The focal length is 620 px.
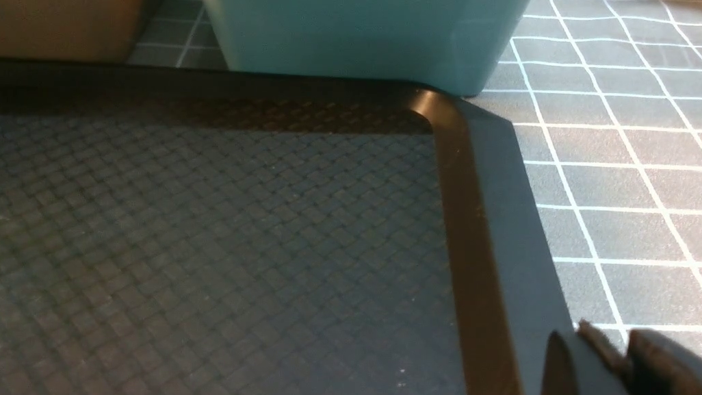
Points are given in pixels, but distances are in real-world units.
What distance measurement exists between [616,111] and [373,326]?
0.799 feet

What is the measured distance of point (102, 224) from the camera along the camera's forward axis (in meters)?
0.30

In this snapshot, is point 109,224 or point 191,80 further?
point 191,80

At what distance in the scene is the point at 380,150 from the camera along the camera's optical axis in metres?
0.35

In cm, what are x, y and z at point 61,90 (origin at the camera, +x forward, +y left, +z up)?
(38.7, 17.5, 6.4)

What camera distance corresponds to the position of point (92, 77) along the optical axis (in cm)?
38.8

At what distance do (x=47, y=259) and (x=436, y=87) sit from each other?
0.797 ft

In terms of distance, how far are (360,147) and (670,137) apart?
19.6cm

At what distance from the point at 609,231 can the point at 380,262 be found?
123mm

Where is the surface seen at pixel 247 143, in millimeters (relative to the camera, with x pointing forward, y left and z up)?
(355, 58, 31)

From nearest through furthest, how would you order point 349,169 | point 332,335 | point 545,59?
point 332,335 < point 349,169 < point 545,59

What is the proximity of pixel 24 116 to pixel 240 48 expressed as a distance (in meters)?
0.13

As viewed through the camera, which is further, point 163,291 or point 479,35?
point 479,35

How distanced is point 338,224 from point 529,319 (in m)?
0.11

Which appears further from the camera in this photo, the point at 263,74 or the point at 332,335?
the point at 263,74

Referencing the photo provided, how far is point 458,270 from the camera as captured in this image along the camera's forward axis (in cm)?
27.9

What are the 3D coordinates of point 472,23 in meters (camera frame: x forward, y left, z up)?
(0.356, -0.070, 0.100)

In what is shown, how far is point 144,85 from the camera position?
0.39 m

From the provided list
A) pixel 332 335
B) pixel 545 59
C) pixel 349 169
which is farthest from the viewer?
pixel 545 59

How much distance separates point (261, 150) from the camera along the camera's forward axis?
0.35m

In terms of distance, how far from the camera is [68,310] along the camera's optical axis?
266mm

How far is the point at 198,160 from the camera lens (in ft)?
1.12

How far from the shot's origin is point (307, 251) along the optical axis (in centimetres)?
29.2
